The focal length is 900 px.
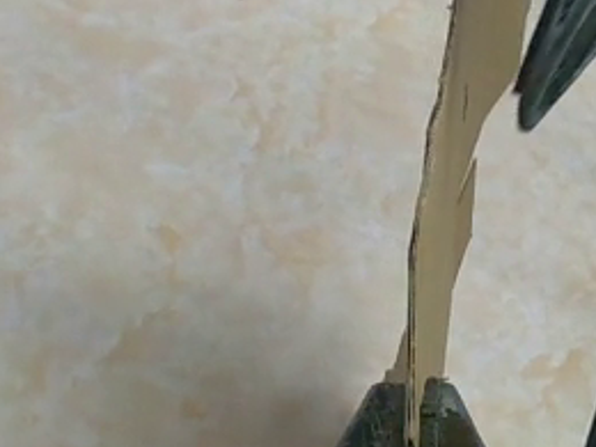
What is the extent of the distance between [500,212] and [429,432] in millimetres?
514

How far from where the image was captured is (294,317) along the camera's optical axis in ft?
1.716

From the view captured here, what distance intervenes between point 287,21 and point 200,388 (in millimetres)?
315

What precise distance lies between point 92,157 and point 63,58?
0.280 ft

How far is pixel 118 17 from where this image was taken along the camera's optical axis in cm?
64.6

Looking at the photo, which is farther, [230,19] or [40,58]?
[230,19]

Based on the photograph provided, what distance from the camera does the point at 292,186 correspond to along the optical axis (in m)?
0.586

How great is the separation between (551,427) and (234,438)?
0.618 ft

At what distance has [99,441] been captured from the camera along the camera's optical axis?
0.453 m

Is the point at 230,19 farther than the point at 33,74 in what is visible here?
Yes

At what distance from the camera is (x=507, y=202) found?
620 millimetres

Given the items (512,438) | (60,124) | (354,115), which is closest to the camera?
(512,438)

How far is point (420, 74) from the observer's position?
0.684 meters

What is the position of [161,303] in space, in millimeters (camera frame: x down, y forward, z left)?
(45, 510, 75)

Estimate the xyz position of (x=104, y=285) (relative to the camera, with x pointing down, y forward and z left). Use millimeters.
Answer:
(35, 510, 106)

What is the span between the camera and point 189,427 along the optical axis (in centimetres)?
46.7

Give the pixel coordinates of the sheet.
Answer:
(457, 129)

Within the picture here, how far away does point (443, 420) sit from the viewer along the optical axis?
4.68 inches
